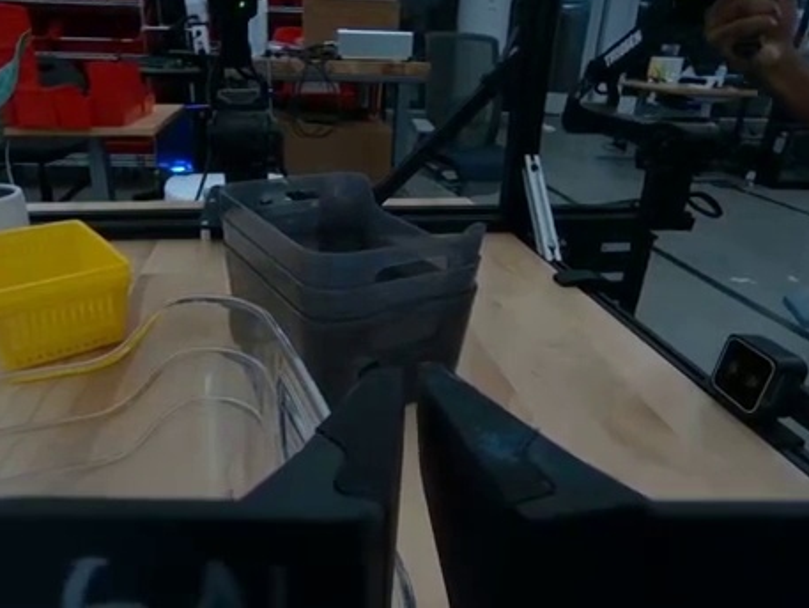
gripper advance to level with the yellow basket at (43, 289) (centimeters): 30
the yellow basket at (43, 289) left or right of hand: left
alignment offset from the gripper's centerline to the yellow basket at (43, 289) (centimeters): left 25 / down 8
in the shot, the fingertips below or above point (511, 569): above
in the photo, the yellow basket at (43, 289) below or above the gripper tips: above
